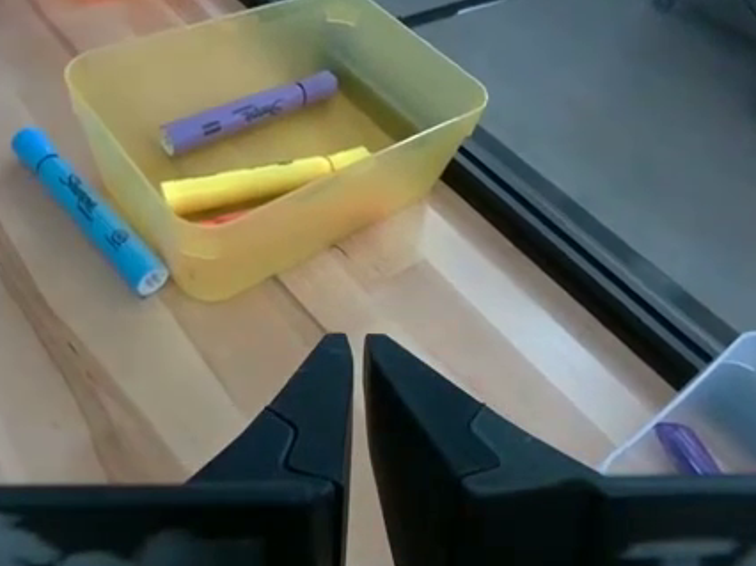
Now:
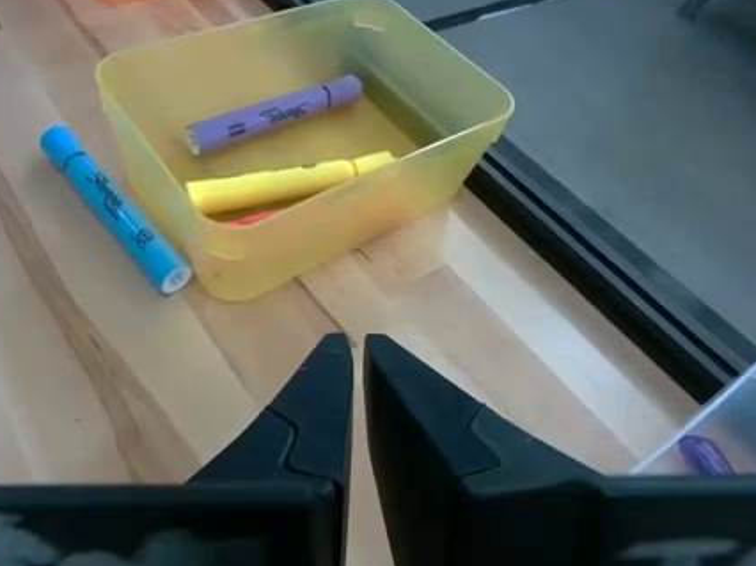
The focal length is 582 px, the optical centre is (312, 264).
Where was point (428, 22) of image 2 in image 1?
[405, 17]
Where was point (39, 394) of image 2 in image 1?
[15, 400]
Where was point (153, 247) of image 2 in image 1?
[128, 248]
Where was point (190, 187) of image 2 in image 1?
[164, 187]
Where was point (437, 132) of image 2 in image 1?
[412, 126]
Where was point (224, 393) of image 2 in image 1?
[203, 393]
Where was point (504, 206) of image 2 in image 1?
[481, 199]
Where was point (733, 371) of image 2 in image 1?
[708, 357]
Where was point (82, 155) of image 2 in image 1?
[54, 157]
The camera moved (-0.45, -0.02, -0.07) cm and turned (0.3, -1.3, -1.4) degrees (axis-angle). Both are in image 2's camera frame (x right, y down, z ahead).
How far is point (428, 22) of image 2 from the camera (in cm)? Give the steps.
Same point in image 1: (405, 17)
Lens distortion: small
With the camera's turn undone = (405, 17) rotated by (-0.3, 1.3, 1.4) degrees = (424, 22)
Shift in x = 424 - 428 = -4 px, too small to triangulate
Depth by eye ~ 209.2 cm
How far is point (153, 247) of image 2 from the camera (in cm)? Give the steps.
Same point in image 1: (128, 248)
Lens distortion: small
With the camera's turn undone = (128, 248) rotated by (-0.3, 1.3, 1.4) degrees = (143, 247)
Shift in x = 143 - 153 = -10 px
Pixels from centre = 143 - 312 = -169 px
Depth = (focal length * move right - pixels from centre * move ahead) / shift = (582 * (-0.45) - (-169) * (-0.07)) / (-10) = (-261.9 - 11.83) / (-10) = -273.73 / (-10) = 27.4 cm
